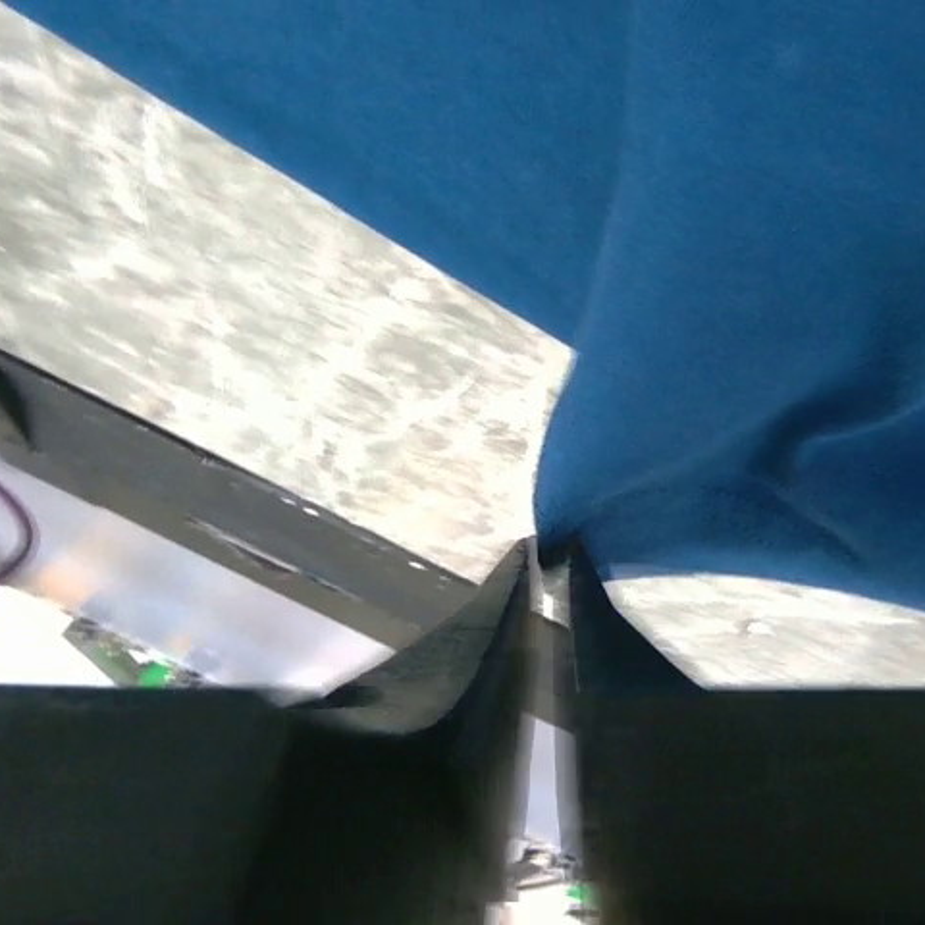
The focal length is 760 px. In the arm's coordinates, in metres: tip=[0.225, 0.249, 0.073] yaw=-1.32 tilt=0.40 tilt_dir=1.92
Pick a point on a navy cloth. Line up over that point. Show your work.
Navy cloth: at (850, 245)
Spot straight below the gripper: (621, 411)
Error right in the picture ≈ 0.037 m
Error up in the picture ≈ 0.046 m
Picture right, in the arm's axes = (cos(yaw), sin(yaw)) = (cos(-1.32), sin(-1.32)) = (0.248, -0.969)
Picture up, in the arm's axes = (-sin(yaw), cos(yaw)) = (0.969, 0.248)
Move = error right * picture right + error up * picture up = 0.037 * (0.248, -0.969) + 0.046 * (0.969, 0.248) = (0.054, -0.024) m
Goal = tip + move = (0.225, 0.249) + (0.054, -0.024) = (0.279, 0.225) m
Distance to move = sqrt(0.054^2 + (-0.024)^2) = 0.059 m
Lined up to begin with (within 0.02 m)? 0.059 >= 0.02, so no
